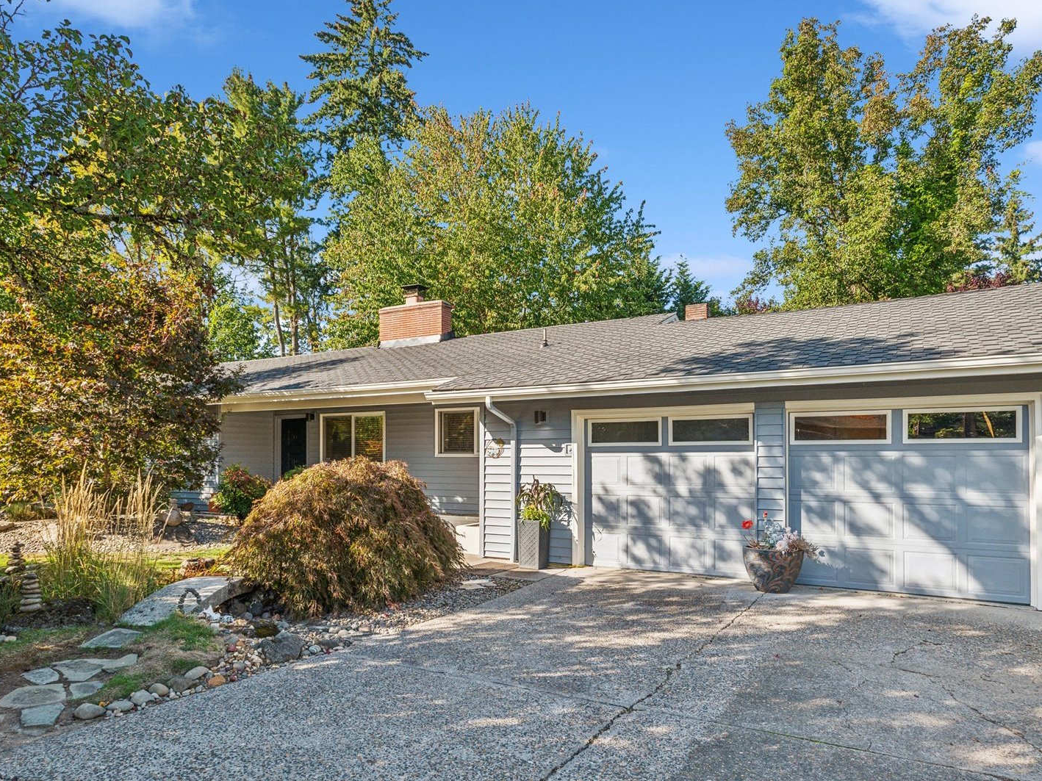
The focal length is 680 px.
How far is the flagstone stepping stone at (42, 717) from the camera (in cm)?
388.3
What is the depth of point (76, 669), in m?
4.55
